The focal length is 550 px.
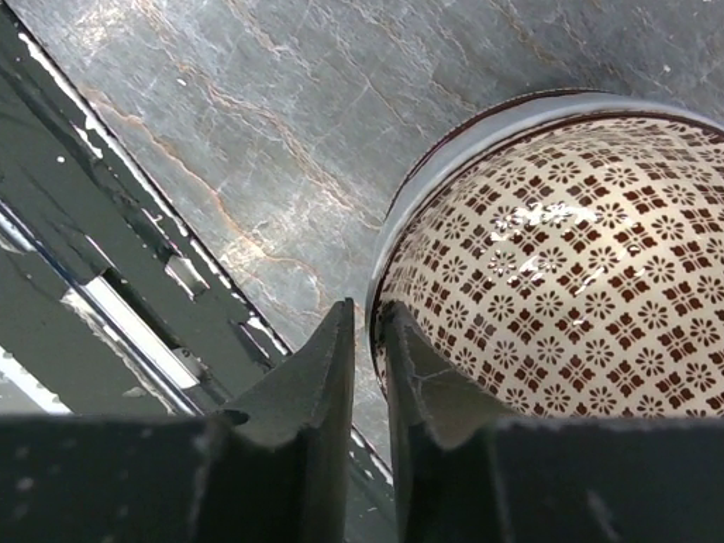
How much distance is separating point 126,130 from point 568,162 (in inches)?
6.65

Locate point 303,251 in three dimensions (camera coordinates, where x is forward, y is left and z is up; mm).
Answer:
(241, 25, 9)

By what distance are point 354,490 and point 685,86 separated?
0.823 feet

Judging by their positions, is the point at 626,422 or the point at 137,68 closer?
the point at 626,422

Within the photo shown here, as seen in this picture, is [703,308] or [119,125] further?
[119,125]

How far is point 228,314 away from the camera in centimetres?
25.7

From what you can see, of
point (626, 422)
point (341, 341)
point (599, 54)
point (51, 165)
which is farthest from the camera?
point (51, 165)

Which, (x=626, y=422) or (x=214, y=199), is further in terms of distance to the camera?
(x=214, y=199)

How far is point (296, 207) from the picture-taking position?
23.2 centimetres

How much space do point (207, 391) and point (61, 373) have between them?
2.79 inches

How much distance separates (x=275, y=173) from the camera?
0.226 m

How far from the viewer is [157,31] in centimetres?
20.3

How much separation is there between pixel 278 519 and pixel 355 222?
187 mm

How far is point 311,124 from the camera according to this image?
8.51 inches

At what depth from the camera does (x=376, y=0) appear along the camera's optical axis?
195mm

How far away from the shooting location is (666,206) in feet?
0.565

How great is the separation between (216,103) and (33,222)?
99 millimetres

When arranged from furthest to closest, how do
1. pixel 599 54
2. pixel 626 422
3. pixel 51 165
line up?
pixel 51 165 > pixel 599 54 > pixel 626 422

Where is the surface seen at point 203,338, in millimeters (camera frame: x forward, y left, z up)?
(263, 75, -32)

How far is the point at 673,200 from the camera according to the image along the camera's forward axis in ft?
0.557

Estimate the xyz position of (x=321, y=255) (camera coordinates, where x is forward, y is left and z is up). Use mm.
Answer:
(242, 17, 7)

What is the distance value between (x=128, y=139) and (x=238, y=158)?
0.147 ft

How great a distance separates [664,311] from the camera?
0.592 ft
